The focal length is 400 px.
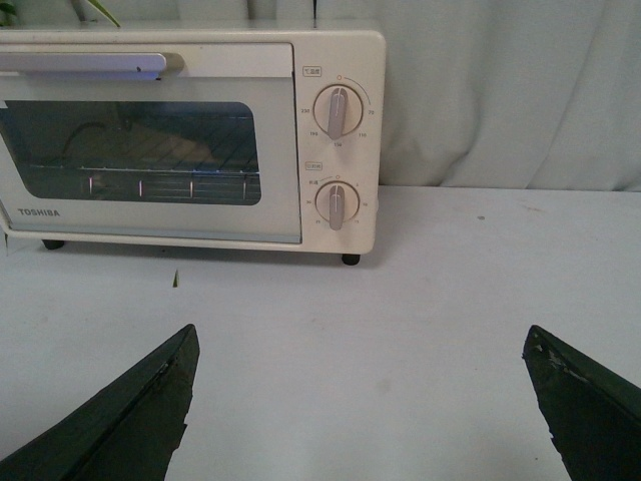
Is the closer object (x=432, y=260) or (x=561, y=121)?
(x=432, y=260)

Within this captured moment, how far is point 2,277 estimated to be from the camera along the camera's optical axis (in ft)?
1.232

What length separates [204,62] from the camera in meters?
0.282

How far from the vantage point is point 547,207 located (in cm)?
51.5

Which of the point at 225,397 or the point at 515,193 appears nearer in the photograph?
the point at 225,397

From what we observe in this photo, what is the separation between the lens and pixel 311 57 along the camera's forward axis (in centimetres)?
27.4

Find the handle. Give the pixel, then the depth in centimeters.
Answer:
(85,65), 27.8 centimeters

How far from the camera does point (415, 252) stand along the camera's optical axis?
1.387 feet

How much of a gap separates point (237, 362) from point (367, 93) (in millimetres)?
215

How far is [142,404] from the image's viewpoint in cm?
7.3

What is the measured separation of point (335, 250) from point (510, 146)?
0.307 metres

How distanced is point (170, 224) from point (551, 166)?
0.480 metres

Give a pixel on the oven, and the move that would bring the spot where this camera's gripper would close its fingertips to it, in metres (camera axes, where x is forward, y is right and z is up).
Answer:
[279,215], offset (0.246, -0.043, 0.048)

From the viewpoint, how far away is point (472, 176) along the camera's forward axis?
1.799 feet

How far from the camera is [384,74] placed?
0.906ft

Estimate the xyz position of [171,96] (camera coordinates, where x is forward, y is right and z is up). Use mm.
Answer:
(298, -112, 112)

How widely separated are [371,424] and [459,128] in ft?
1.279

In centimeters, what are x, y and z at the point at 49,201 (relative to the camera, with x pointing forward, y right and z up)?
(36.8, -25.3, 4.0)
